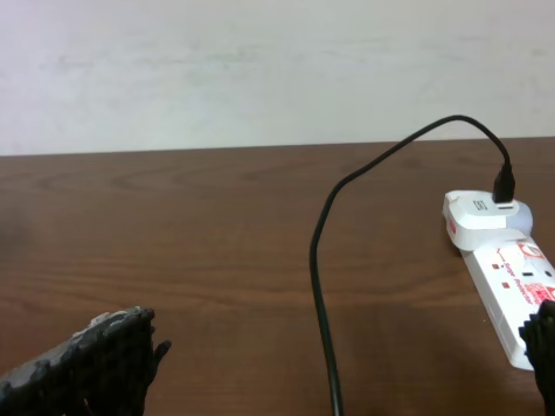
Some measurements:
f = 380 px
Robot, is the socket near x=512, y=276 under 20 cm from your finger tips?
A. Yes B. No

B

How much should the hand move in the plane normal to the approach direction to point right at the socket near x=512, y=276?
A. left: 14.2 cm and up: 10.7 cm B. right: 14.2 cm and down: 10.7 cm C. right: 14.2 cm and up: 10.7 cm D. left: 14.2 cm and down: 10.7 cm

B

